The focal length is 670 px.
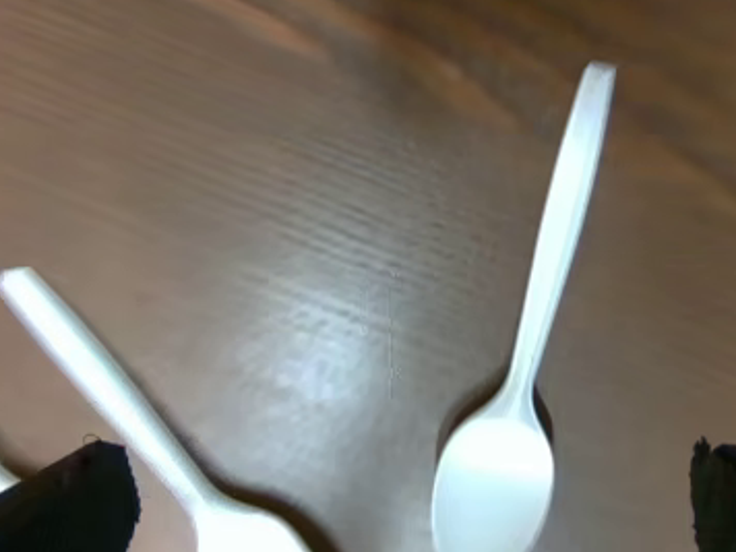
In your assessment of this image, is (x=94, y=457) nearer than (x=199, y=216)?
Yes

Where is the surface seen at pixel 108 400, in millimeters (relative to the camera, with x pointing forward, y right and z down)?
(235, -88, 42)

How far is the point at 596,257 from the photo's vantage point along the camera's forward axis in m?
0.20

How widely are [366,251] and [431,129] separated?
0.04m

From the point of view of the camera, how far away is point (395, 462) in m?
0.23

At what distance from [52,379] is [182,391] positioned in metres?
0.05

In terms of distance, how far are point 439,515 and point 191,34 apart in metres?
0.17

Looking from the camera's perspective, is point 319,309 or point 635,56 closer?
point 635,56

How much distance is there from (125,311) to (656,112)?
17.8 centimetres

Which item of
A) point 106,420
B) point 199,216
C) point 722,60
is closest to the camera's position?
point 722,60

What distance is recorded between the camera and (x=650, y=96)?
7.36 inches

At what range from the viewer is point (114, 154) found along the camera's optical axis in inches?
8.32

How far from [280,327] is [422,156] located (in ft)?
0.24

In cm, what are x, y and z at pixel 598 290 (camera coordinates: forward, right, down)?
(20.5, 7.2, 0.4)

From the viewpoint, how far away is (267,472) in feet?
0.78

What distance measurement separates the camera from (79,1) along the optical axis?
0.20 meters

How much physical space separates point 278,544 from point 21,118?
162 millimetres

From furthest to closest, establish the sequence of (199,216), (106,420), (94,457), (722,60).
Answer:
1. (106,420)
2. (199,216)
3. (722,60)
4. (94,457)

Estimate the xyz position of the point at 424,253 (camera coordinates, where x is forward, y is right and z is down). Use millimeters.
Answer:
(208, 18, -7)

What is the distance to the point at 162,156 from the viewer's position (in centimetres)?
21.0

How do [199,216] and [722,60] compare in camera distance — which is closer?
[722,60]

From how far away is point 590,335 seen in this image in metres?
0.21

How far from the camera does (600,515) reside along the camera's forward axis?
0.23 metres
